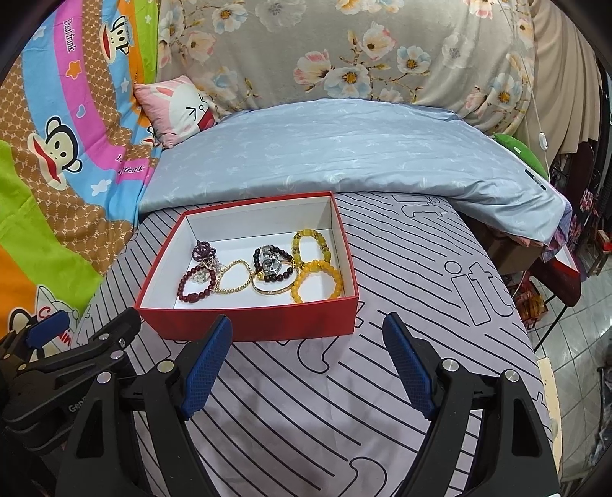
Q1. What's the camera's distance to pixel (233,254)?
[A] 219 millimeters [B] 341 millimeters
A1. [B] 341 millimeters

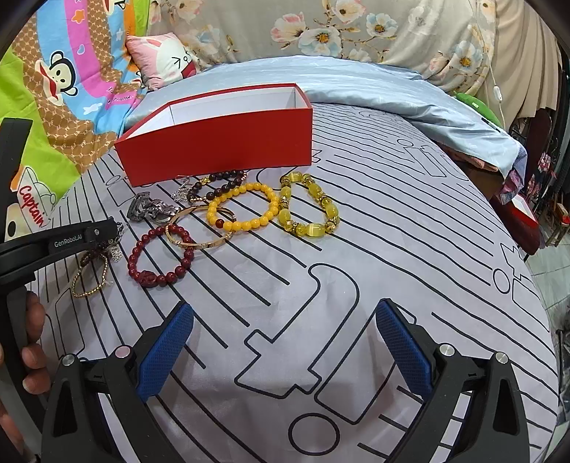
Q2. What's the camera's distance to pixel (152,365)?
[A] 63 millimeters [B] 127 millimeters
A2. [A] 63 millimeters

